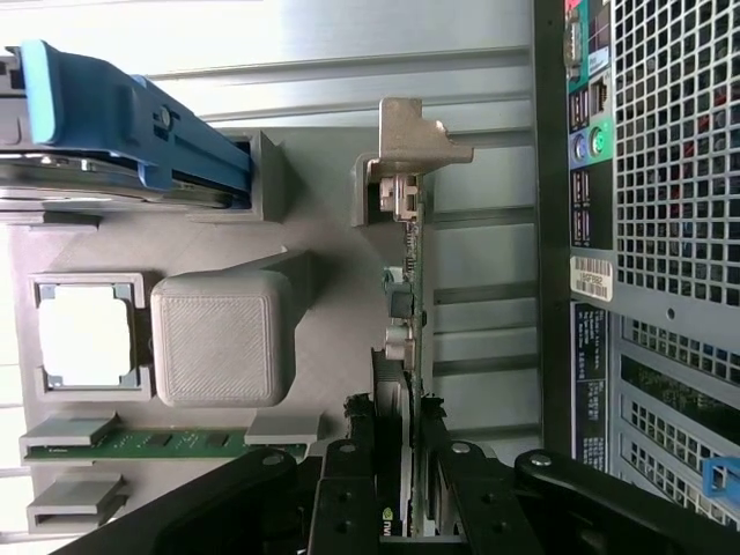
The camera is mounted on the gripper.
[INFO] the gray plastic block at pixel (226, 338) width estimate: 3.0 cm
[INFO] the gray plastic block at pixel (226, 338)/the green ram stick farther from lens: the green ram stick
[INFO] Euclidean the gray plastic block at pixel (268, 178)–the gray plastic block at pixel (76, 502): 19.2 cm
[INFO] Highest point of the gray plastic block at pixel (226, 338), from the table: 14.2 cm
